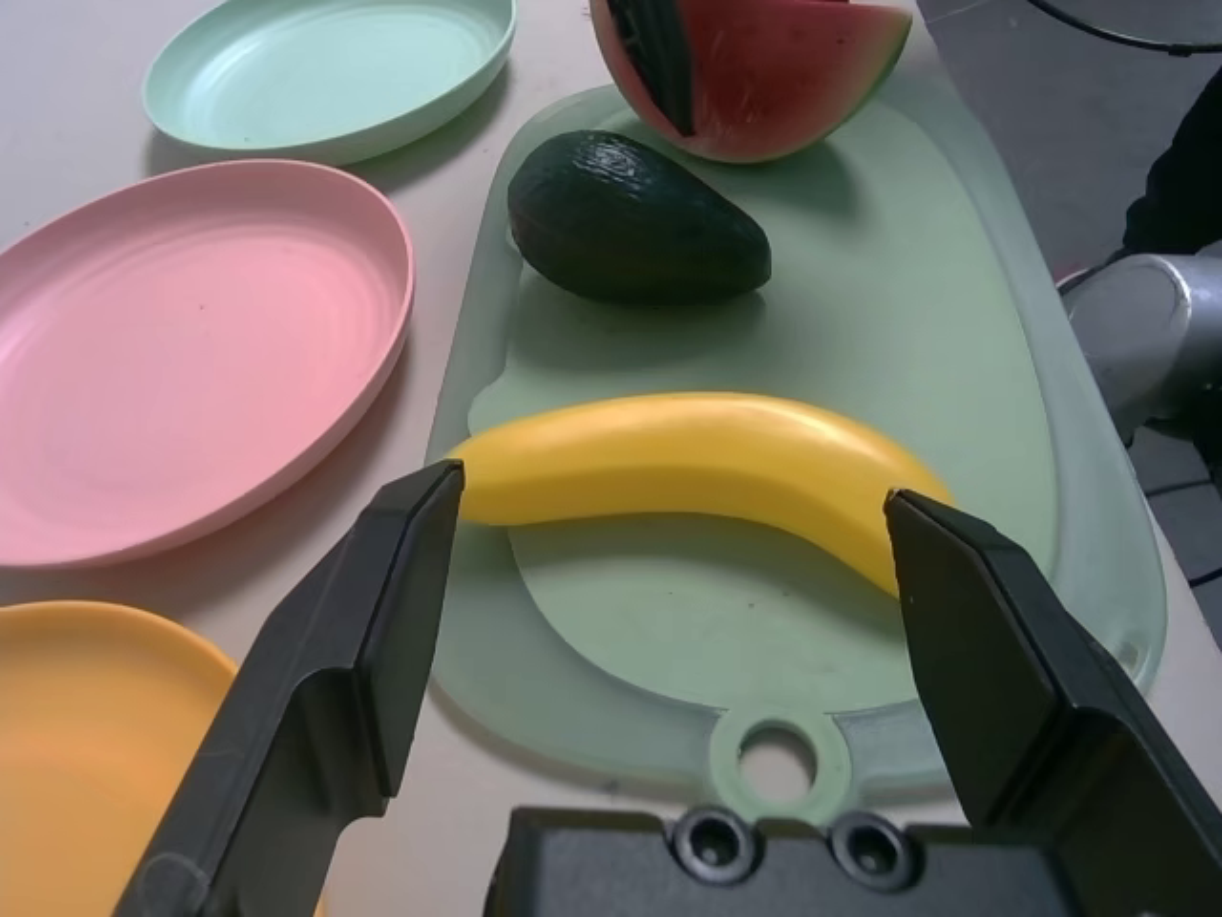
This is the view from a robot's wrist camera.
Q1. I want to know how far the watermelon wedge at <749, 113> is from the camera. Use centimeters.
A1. The watermelon wedge at <749, 113> sits about 29.1 cm away.

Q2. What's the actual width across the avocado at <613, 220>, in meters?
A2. Somewhere near 0.050 m.

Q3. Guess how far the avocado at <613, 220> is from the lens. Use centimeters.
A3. That's 23.9 cm.

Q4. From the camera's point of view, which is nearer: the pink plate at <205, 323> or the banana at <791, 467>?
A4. It's the banana.

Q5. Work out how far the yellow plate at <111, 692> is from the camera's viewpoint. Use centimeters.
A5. Close to 19.8 cm.

